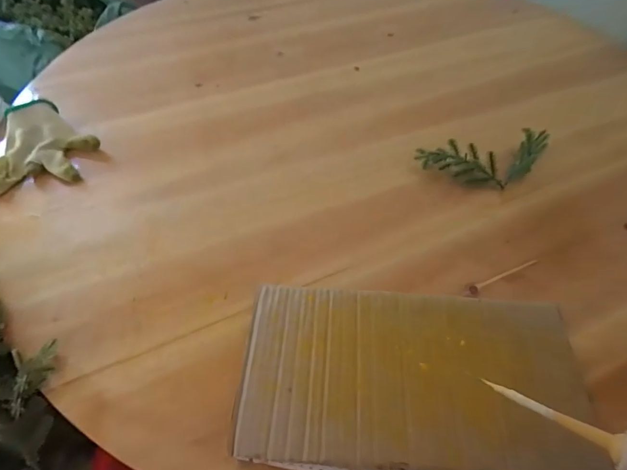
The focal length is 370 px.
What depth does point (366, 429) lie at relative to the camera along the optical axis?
327mm

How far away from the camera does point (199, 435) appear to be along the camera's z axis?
0.33m

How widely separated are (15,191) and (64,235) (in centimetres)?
12.2

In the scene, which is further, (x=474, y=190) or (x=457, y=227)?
(x=474, y=190)

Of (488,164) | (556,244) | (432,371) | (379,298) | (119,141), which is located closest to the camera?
(432,371)

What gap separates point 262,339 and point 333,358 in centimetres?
7.4

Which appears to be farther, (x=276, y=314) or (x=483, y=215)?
(x=483, y=215)

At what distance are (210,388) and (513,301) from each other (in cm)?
32.4

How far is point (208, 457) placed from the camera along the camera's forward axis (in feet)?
1.04

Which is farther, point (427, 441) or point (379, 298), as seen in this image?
point (379, 298)

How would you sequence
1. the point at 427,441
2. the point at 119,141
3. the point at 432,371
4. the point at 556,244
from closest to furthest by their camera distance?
1. the point at 427,441
2. the point at 432,371
3. the point at 556,244
4. the point at 119,141

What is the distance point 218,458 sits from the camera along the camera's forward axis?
0.32 meters

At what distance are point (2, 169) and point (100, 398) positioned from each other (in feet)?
1.18

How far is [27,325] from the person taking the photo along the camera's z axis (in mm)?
389

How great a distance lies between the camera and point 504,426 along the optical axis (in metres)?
0.33

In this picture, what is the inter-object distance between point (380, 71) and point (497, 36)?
27.4 centimetres

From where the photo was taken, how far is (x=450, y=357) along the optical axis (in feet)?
1.19

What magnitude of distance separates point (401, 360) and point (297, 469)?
135mm

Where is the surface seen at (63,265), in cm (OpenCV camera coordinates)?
(-29.0, 3.5, 43.6)

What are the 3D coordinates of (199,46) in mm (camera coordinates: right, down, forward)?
(-225, -371, 734)

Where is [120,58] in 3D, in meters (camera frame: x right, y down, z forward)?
(-0.362, -0.331, 0.702)

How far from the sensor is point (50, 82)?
24.87 inches

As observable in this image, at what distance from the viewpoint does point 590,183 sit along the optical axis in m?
0.51
